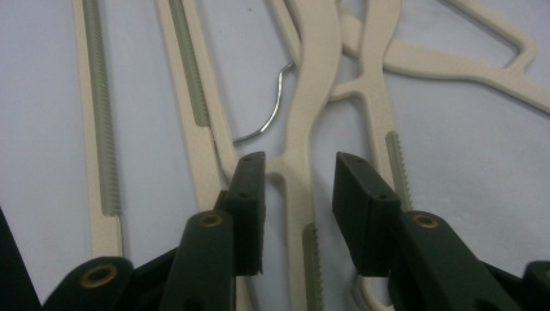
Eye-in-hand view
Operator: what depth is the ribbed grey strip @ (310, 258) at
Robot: 10.8 cm
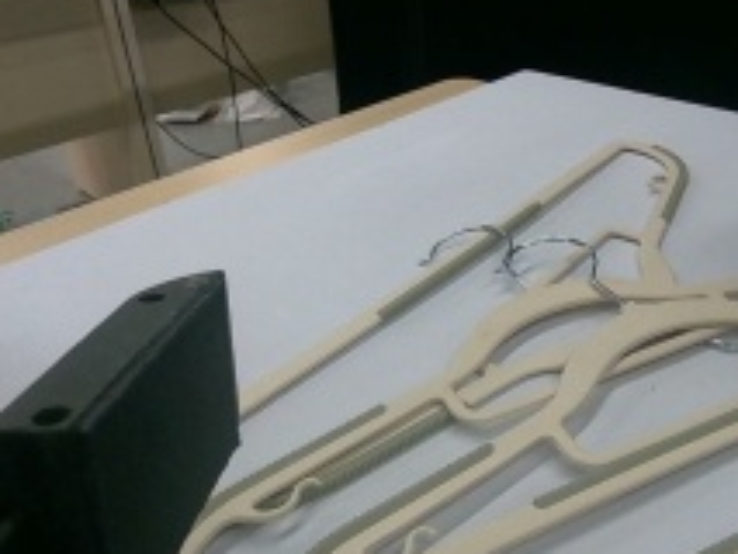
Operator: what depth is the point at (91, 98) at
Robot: 169.6 cm
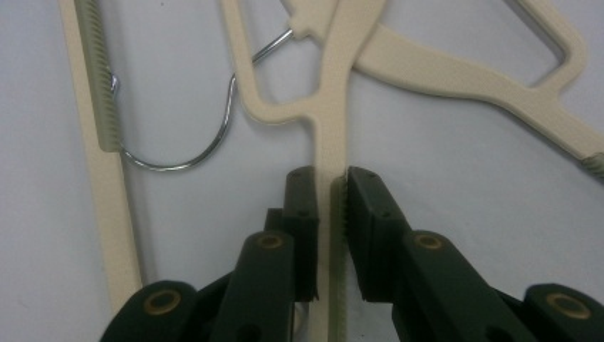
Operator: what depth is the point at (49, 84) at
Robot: 12.0 cm
